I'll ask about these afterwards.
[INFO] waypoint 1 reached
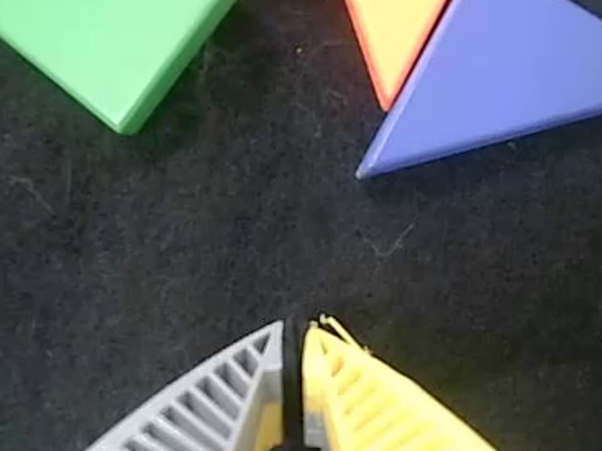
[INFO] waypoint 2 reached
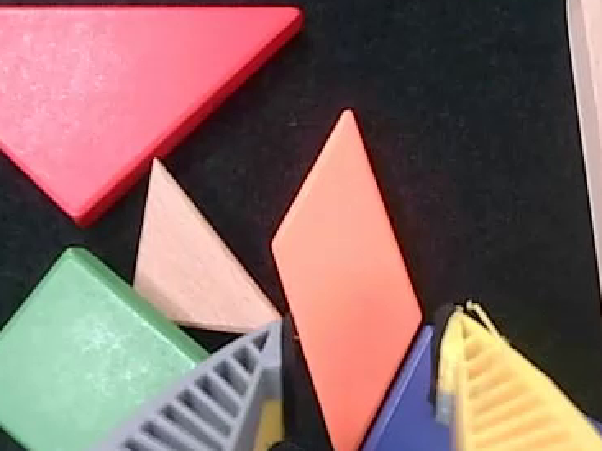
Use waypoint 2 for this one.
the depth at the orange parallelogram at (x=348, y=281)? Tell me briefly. Around 6.0 inches.
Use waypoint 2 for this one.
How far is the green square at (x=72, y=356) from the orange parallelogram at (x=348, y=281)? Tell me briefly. The distance is about 2.2 inches.
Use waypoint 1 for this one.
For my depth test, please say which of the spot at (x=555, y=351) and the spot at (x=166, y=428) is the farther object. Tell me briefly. The spot at (x=555, y=351) is the more distant one.
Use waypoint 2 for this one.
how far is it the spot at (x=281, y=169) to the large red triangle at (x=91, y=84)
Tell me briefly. roughly 1.7 inches
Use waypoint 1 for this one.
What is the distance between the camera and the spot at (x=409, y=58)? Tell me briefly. Estimated at 5.3 inches.
